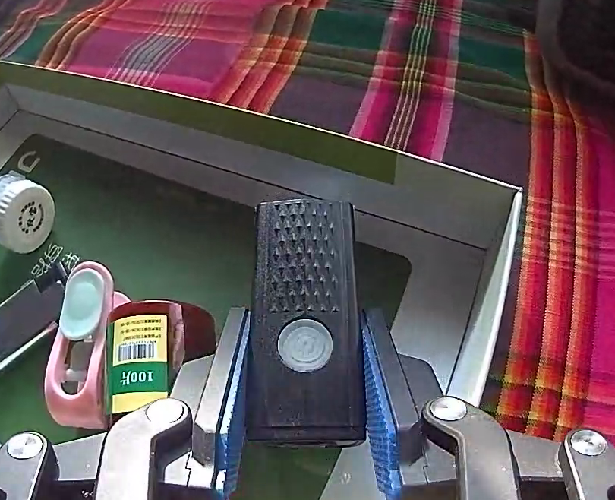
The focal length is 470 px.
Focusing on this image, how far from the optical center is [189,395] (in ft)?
0.292

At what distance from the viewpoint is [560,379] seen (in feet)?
0.420

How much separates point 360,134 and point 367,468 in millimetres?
126

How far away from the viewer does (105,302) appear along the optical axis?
4.97 inches

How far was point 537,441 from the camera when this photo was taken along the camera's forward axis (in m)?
0.075

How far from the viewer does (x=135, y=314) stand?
0.117 meters

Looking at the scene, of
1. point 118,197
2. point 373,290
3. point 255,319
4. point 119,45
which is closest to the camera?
point 255,319

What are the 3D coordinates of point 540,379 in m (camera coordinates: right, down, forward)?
(0.072, 0.042, 0.129)

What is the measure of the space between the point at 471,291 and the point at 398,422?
0.075 meters

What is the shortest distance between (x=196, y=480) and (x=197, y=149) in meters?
0.123

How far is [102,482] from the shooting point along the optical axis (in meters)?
0.062

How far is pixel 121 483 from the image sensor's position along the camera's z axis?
2.47 inches

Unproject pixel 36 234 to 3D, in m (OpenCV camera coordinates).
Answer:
(-0.103, -0.004, 0.157)

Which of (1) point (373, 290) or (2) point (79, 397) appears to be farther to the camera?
(1) point (373, 290)

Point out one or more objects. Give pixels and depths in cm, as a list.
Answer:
- green-rimmed tray (190, 112): 15.2 cm

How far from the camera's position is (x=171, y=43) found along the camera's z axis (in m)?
0.226

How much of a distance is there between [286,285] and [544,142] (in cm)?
13.2

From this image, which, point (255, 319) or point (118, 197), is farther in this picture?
point (118, 197)
